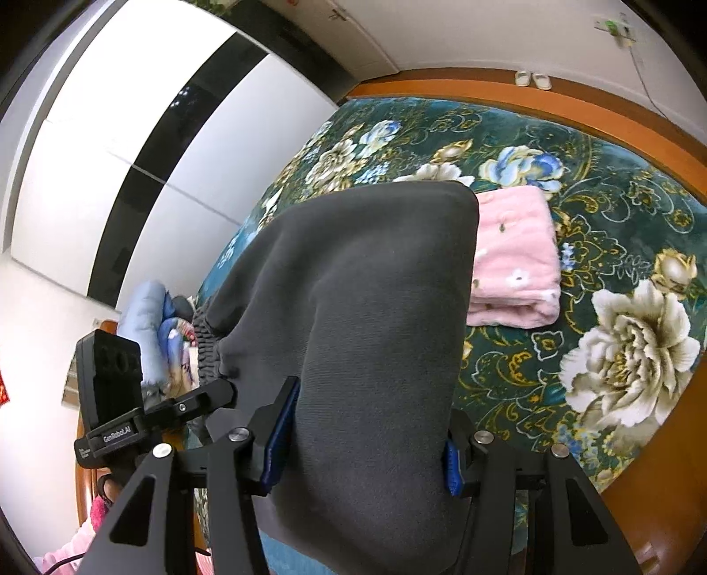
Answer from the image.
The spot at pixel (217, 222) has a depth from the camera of 1578 mm.
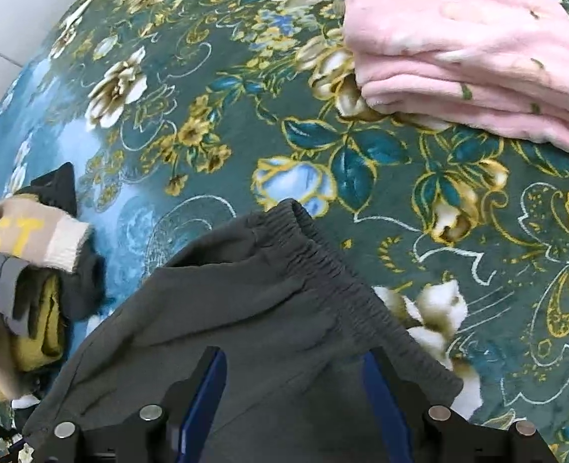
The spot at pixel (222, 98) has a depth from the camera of 342 mm.
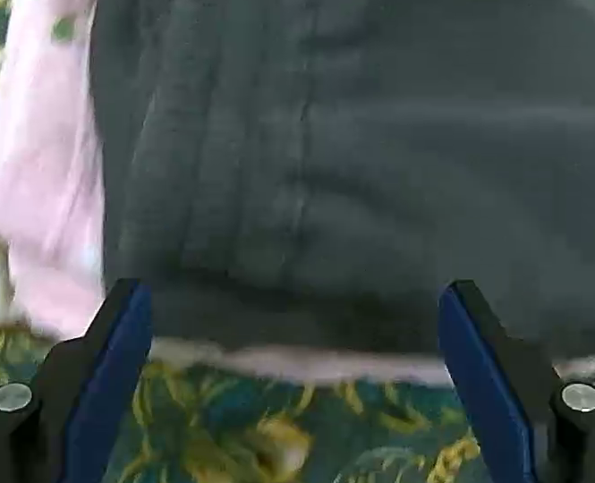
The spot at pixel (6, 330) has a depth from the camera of 236 mm.
